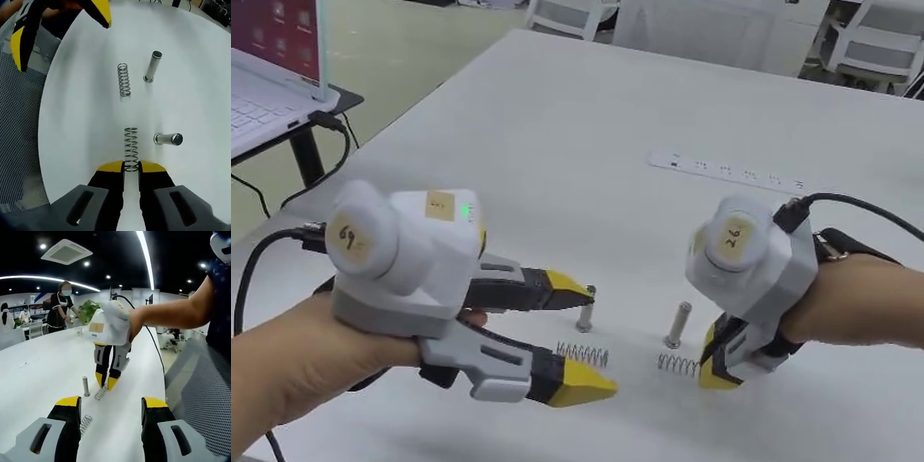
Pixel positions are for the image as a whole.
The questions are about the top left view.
Prompt: Camera-to-spring near <130, 144> range, in meters? Format: JSON
Response: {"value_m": 0.140}

Prompt: Camera-to-pin near <169, 139> range, in meters? Format: JSON
Response: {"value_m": 0.092}

Prompt: Camera-to-point <177, 105> range, in meters? Format: JSON
Response: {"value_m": 0.147}

Prompt: Camera-to-point <45, 155> range, in meters? Format: JSON
Response: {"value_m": 0.147}

Prompt: Camera-to-point <40, 159> range, in meters? Format: JSON
Response: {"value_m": 0.147}

Prompt: Camera-to-point <173, 88> range, in meters? Format: JSON
Response: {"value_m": 0.153}

Prompt: If I'm looking through this camera, how far away is point <168, 100>, in meters? Format: JSON
Response: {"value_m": 0.149}

Prompt: What distance is point <118, 42> from the camera at, in meters? Format: JSON
Response: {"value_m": 0.182}

